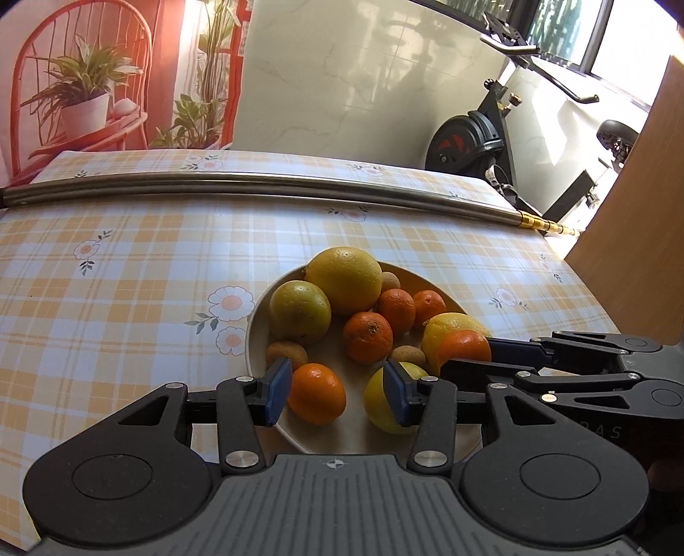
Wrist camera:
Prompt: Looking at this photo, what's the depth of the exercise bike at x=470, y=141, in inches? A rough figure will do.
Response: 46

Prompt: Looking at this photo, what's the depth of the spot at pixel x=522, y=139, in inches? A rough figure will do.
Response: 46

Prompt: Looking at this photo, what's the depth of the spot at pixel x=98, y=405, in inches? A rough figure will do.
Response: 6

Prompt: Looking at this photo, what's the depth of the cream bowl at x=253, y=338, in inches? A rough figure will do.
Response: 8

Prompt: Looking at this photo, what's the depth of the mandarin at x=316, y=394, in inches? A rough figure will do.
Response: 7

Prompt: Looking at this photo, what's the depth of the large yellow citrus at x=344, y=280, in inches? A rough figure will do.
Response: 9

